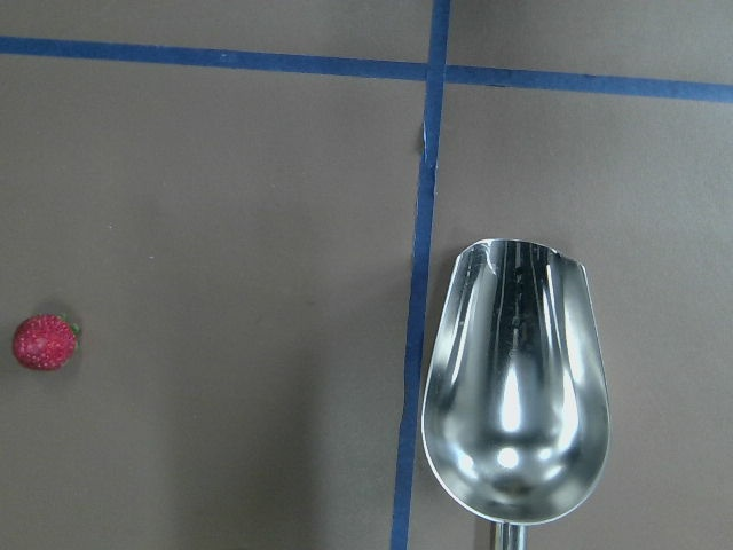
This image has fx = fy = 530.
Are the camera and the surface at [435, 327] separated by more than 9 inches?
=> Yes.
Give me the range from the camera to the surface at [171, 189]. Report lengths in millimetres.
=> 307
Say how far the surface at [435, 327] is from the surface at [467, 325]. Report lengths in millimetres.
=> 21
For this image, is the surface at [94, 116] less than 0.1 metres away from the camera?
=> No.
